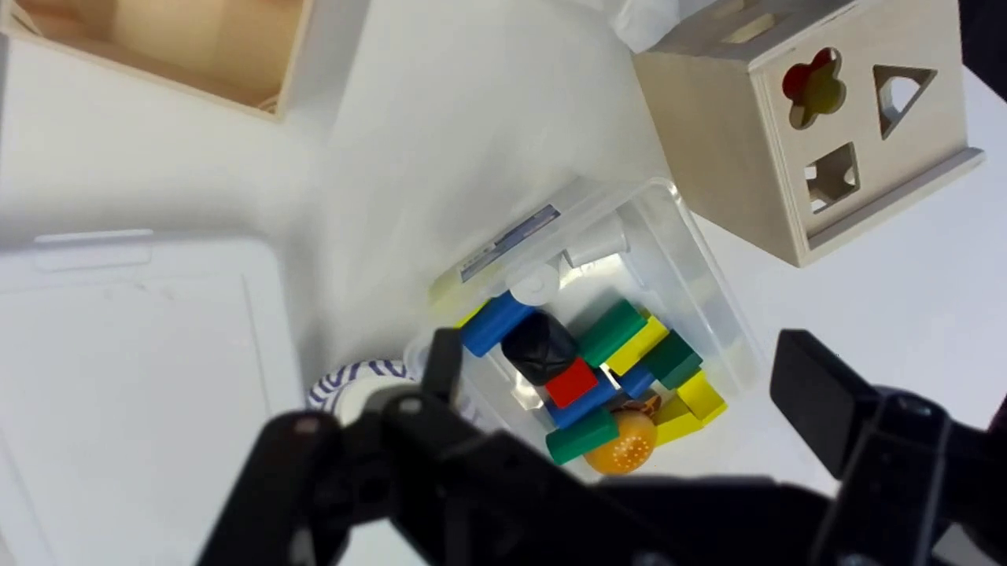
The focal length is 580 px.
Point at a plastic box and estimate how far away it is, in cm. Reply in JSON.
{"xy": [683, 255], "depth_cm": 40.5}
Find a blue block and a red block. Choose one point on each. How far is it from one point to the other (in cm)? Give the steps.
Blue block: at (495, 322), depth: about 44.7 cm
Red block: at (573, 384), depth: about 48.9 cm
Gap in the image plane: about 8.5 cm
Depth gap = 48.9 - 44.7 = 4.2 cm
Distance = sqrt(gap in the image plane^2 + depth gap^2) = sqrt(8.5^2 + 4.2^2) = 9.5 cm
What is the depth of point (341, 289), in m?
0.438
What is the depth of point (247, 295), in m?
0.376
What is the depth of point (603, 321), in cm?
49.6
